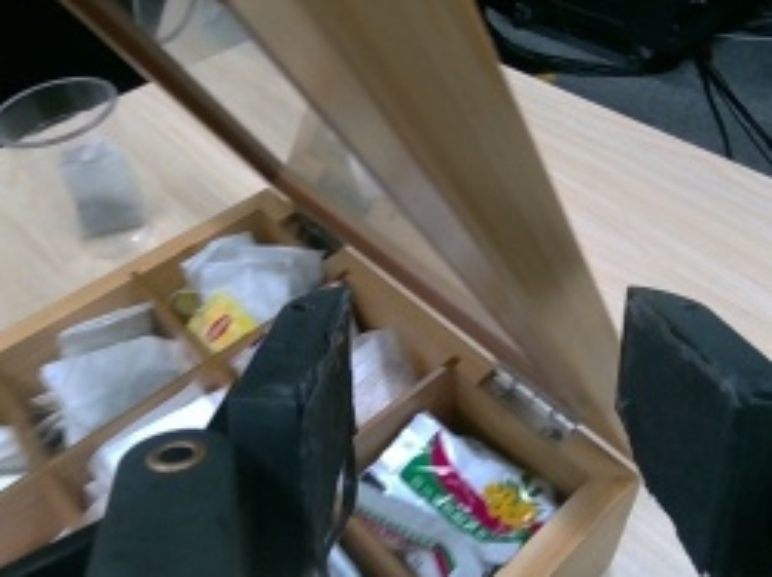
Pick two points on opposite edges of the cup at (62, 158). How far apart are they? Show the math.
Actual size: about 9.5 cm
Endpoints: (43, 83), (83, 238)
Size in the image = sqrt((83 - 43)^2 + (238 - 83)^2) = 160 px
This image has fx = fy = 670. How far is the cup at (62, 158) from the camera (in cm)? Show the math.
Depth = focal length * actual size / size in the image = 670 * 9.5 / 160 = 39.8 cm
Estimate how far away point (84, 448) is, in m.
0.246
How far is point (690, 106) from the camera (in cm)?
165.7
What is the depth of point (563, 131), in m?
0.499
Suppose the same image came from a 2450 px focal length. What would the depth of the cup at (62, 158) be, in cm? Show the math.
Depth = focal length * actual size / size in the image = 2450 * 9.5 / 160 = 145.5 cm
